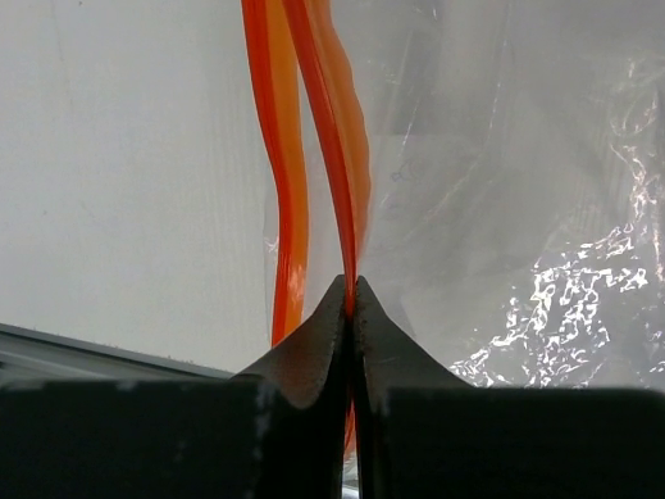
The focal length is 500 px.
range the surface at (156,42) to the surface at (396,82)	0.147 m
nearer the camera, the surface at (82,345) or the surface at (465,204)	The surface at (465,204)
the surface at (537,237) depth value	0.277 m
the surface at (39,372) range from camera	0.412 m
